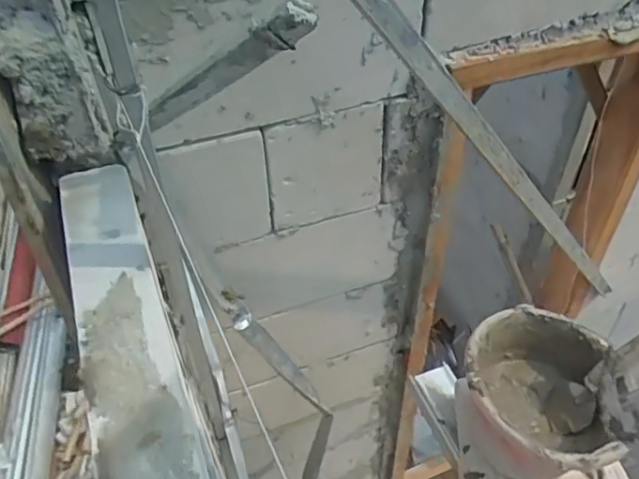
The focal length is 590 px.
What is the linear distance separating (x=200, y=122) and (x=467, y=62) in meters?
0.38

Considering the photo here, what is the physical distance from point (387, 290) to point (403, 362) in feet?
0.98

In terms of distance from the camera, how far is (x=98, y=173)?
2.273 ft

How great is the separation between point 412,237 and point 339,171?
245 millimetres

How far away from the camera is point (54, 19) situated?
59.4 centimetres

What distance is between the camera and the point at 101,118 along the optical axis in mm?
685

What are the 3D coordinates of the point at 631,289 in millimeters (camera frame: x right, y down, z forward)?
(857, 136, 1601)

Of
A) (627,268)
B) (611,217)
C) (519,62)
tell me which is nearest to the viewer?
(519,62)

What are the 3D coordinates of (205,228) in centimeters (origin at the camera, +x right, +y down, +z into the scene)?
(-16.9, -1.8, 89.6)

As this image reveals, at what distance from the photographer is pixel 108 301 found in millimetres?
568

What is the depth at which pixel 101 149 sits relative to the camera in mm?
700

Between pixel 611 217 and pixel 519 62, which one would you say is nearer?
pixel 519 62

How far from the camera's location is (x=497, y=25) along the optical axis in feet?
2.67

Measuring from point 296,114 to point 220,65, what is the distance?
276 mm

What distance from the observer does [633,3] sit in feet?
2.86

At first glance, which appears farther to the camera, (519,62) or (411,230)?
(411,230)

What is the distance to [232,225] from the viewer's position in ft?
2.99

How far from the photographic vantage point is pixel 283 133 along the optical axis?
809mm

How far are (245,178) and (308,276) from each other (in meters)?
0.26

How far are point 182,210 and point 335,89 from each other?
27.8 centimetres

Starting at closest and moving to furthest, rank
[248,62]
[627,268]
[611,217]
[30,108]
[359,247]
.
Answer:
[248,62] < [30,108] < [359,247] < [611,217] < [627,268]

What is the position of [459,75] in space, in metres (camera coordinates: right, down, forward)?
(0.199, -0.234, 0.826)

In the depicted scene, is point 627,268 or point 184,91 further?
point 627,268
